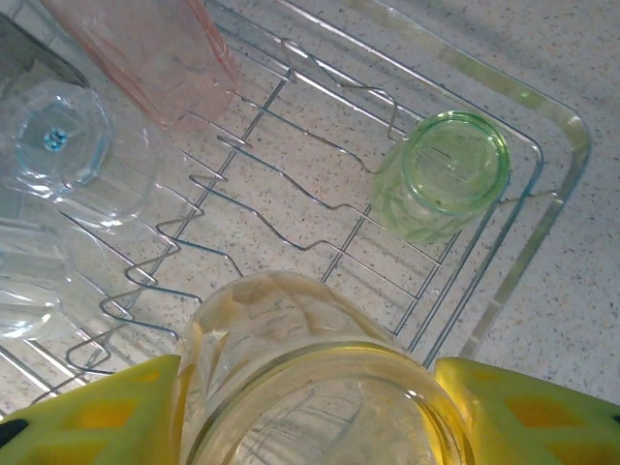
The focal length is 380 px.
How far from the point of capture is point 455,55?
31.6cm

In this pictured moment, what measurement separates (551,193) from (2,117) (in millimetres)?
369

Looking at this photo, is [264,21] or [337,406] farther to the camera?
[264,21]

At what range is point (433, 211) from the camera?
0.197 metres

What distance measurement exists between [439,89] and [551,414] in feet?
0.967

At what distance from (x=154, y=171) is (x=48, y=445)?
0.687 feet

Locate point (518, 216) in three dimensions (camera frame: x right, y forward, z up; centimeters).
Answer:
(16.2, 29.4, 1.6)

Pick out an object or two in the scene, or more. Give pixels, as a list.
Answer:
- clear cup (319,387)

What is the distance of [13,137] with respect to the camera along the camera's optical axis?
0.201m

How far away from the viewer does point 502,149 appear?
0.193m

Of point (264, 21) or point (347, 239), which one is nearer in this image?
point (347, 239)

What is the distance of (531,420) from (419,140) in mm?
153

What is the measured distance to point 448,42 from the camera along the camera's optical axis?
318mm

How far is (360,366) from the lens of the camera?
74 mm

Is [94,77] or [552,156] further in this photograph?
[94,77]

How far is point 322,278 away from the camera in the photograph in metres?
0.295

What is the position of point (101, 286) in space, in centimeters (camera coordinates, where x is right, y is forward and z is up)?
(-17.0, 30.4, -4.0)

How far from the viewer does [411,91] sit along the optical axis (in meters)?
0.314
